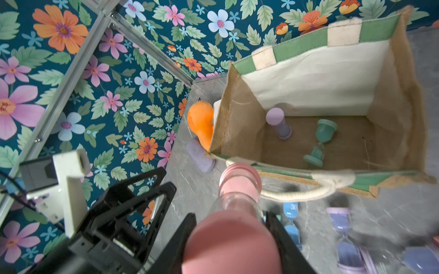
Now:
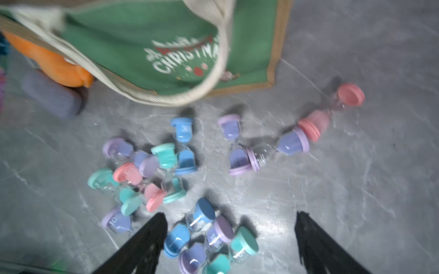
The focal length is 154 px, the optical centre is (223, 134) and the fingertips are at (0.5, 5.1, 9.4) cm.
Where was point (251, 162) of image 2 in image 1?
[367, 266]
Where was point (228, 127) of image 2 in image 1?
[338, 218]
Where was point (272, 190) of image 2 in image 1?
out of view
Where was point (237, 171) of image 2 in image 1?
[349, 270]
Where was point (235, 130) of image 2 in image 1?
[345, 221]
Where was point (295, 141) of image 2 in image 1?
[431, 263]
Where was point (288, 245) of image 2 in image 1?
out of view
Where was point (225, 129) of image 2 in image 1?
[334, 219]
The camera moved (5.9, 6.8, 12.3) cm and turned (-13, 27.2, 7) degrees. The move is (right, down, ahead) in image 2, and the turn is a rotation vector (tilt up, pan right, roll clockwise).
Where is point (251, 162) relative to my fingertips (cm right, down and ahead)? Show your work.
In image 1: (367, 266)
Lens distortion: small, but non-square pixels can throw off triangulation
Depth by eye ≈ 26.5 cm
Right of the camera ≈ 4.8 cm
Down from the camera ≈ 4.5 cm
From the fingertips = (right, down, depth) − fingertips = (4.8, 4.5, 26.5) − (0.5, 5.1, 9.4) = (4.3, -0.6, 17.1) cm
If I closed now, would that point be between the fingertips? no
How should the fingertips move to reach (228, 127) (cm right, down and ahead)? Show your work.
In image 1: (338, 218)
Lens distortion: small, but non-square pixels can throw off triangulation
Depth by eye ≈ 29.1 cm
Right of the camera = (x − centre x) × depth ÷ focal length = (228 − 223) × 29.1 ÷ 154 = 0.9 cm
Down from the camera = (y − centre y) × depth ÷ focal length = (127 − 134) × 29.1 ÷ 154 = -1.3 cm
From the fingertips = (right, down, depth) − fingertips = (0.9, -1.3, 29.1) − (0.5, 5.1, 9.4) = (0.4, -6.4, 19.7) cm
If I closed now, would that point be between the fingertips? no
